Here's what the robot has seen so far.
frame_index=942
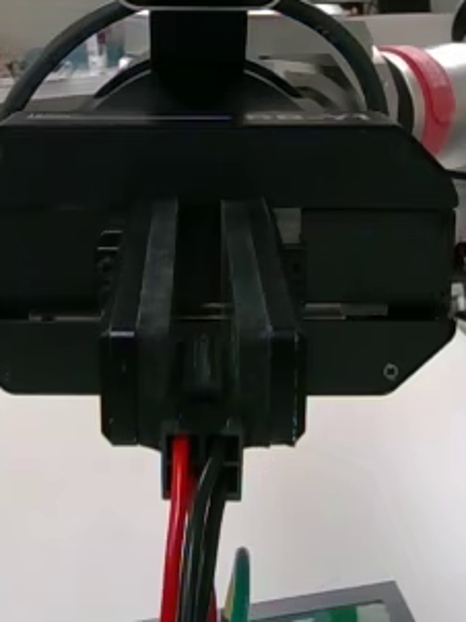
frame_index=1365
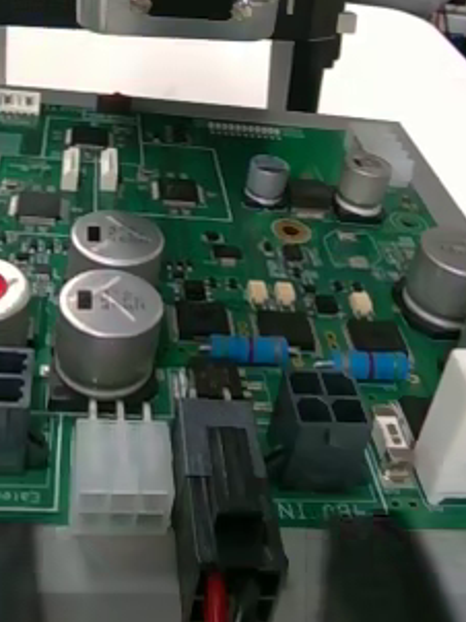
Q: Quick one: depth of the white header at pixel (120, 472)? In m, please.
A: 0.119
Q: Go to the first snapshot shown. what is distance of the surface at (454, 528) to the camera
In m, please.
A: 0.677
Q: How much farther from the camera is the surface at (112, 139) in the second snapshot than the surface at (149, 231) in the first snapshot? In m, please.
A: 0.049
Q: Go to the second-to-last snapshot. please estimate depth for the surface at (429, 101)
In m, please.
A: 0.354
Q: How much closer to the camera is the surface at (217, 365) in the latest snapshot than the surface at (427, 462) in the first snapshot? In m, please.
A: 0.613
